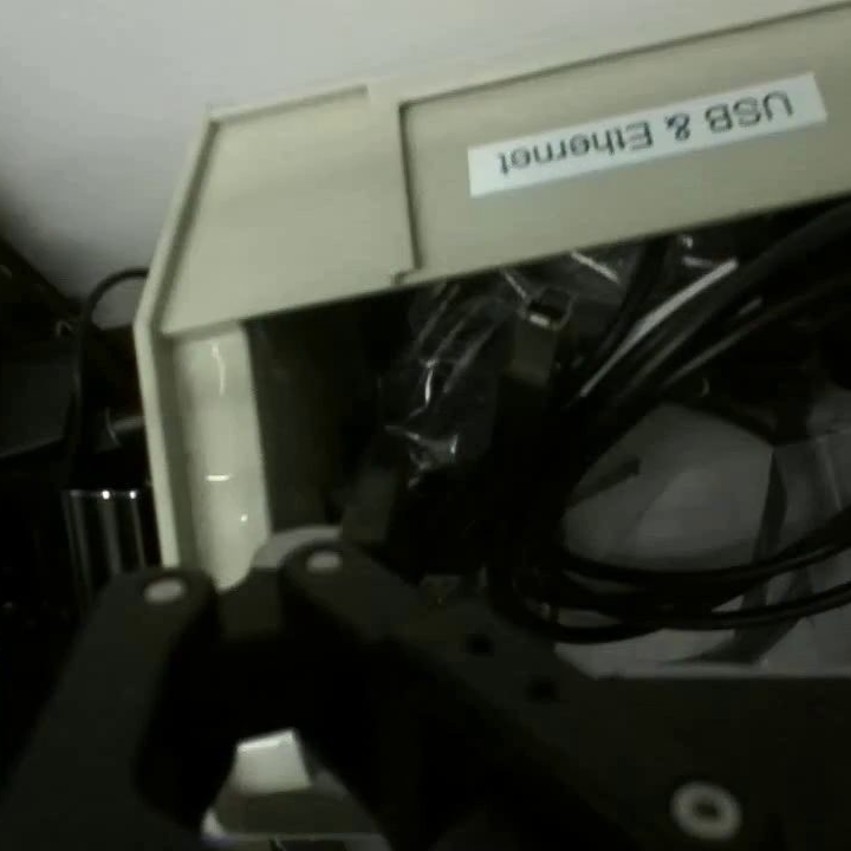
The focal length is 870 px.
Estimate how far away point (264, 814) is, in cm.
17.0
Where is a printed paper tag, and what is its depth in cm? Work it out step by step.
Location: (760, 110)
Opposite edges: (469, 174), (820, 97)
Size in pixels = sqrt((820 - 469)^2 + (174 - 97)^2) = 359 px
Real size: about 6.9 cm
Depth = focal length * real size / size in pixels = 870 * 6.9 / 359 = 16.7 cm
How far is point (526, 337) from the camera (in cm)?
18.2
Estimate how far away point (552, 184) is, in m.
0.168
